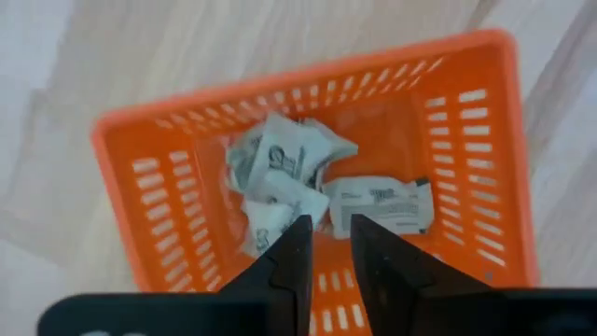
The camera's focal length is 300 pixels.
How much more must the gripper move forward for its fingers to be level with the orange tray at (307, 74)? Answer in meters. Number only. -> 0.015
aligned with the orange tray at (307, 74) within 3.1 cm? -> No
